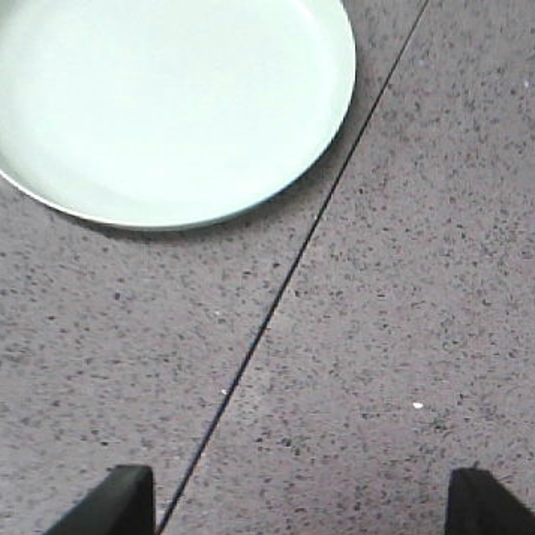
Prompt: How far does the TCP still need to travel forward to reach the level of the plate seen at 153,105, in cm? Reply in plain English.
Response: The axial distance from the jaws to the plate seen at 153,105 is 27.5 cm.

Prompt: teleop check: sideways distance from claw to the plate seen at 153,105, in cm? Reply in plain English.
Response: In the left-right direction, the plate seen at 153,105 is displaced from the claw by 7.1 cm left.

